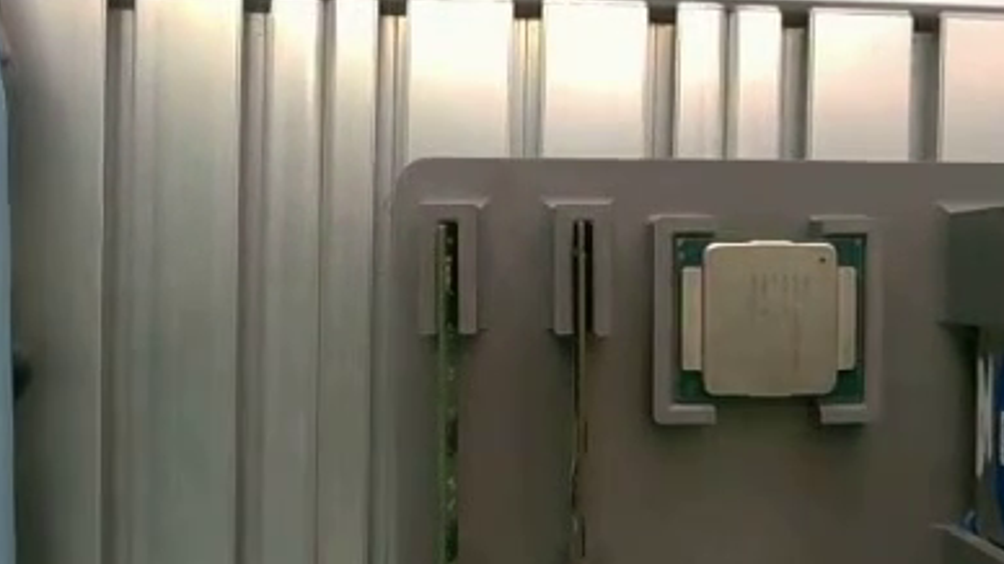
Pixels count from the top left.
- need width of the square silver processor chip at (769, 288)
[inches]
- 1.5 in wide.
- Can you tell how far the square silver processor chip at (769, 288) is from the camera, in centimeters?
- Roughly 28.3 cm from the viewpoint.
